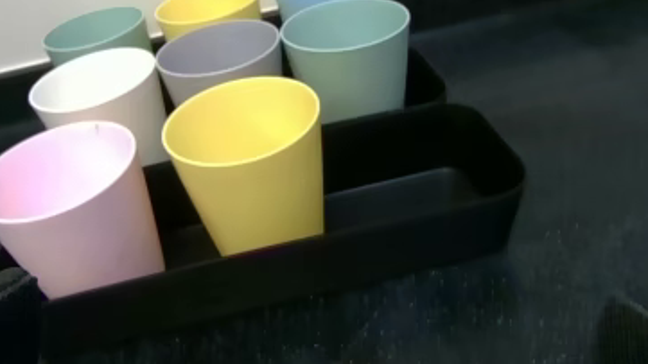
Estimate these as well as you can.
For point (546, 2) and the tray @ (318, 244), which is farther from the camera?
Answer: Point (546, 2).
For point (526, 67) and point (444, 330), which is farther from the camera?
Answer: Point (526, 67).
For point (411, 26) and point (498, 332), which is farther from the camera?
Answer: Point (411, 26).
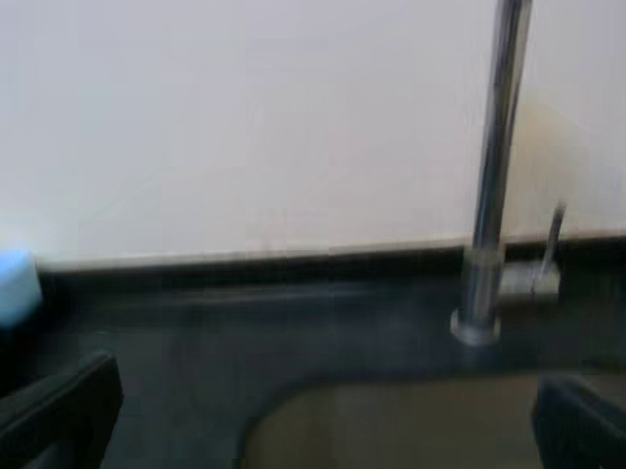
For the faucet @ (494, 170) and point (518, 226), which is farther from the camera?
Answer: Point (518, 226).
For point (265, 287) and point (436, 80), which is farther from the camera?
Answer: Point (265, 287).
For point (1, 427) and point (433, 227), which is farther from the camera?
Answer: Point (433, 227).
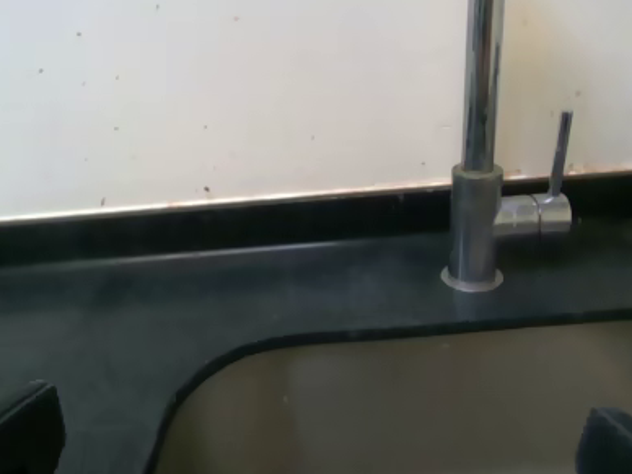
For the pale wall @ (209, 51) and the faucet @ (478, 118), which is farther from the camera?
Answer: The pale wall.
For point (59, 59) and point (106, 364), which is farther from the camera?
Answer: Point (59, 59).
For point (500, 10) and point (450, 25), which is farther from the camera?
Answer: Point (450, 25).
